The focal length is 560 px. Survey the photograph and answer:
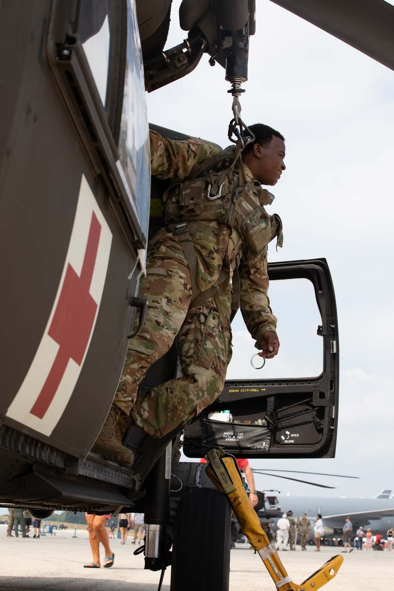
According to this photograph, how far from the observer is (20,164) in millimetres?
808

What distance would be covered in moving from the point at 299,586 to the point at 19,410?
81.4 inches

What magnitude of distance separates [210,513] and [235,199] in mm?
1593

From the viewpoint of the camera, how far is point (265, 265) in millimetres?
3506

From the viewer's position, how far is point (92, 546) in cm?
612

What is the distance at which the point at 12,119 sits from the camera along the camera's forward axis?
0.77 meters

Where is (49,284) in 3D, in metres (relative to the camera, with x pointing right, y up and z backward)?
(-0.26, 0.02, -0.98)

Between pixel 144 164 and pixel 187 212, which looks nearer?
pixel 144 164

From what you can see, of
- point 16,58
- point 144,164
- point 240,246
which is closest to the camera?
point 16,58

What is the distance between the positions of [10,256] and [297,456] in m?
3.49

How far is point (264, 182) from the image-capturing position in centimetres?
336

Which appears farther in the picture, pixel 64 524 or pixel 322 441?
pixel 64 524

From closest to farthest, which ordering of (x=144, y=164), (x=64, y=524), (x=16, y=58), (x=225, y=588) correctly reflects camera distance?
(x=16, y=58), (x=144, y=164), (x=225, y=588), (x=64, y=524)

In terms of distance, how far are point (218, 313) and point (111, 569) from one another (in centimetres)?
420

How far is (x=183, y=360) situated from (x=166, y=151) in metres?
1.06

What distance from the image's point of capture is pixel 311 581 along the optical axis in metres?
2.60

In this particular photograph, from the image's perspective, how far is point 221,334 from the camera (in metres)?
2.92

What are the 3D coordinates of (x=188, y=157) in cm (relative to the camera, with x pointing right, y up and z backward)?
(-5, 72, -291)

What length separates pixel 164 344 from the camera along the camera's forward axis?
252 cm

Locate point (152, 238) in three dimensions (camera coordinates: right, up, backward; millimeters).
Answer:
(-243, 308, -3031)

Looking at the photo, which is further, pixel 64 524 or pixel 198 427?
pixel 64 524

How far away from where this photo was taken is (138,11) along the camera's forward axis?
102 inches

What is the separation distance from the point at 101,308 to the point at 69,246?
0.29 meters
